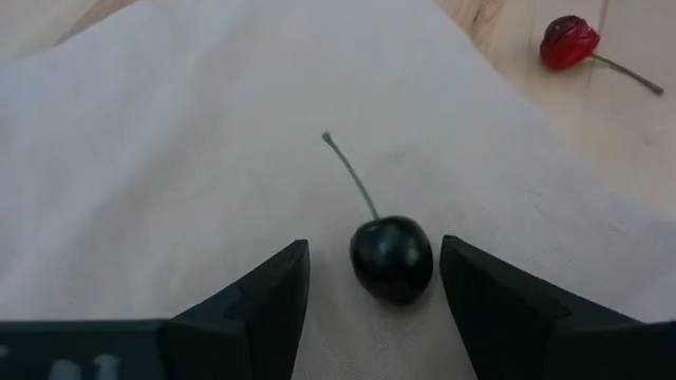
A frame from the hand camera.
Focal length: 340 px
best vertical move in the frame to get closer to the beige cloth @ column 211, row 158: up
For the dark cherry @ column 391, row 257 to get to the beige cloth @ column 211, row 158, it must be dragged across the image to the left.
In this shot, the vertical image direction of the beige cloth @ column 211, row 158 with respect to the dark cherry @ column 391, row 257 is up.
